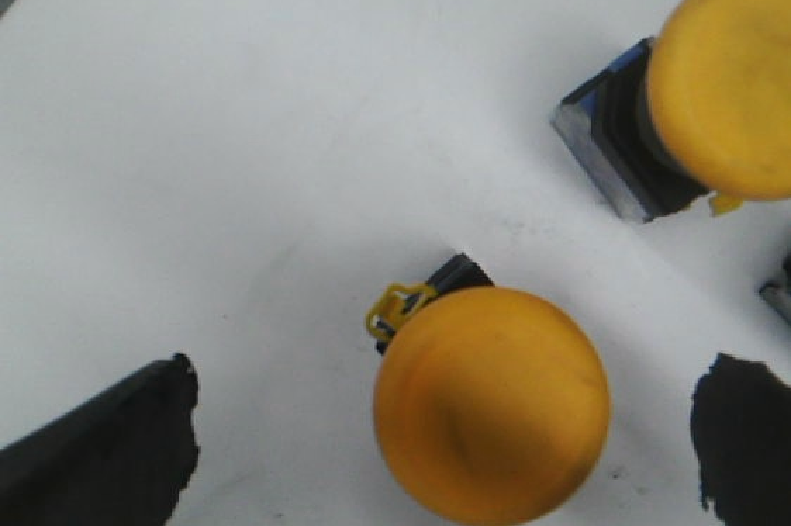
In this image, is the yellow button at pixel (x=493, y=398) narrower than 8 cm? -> Yes
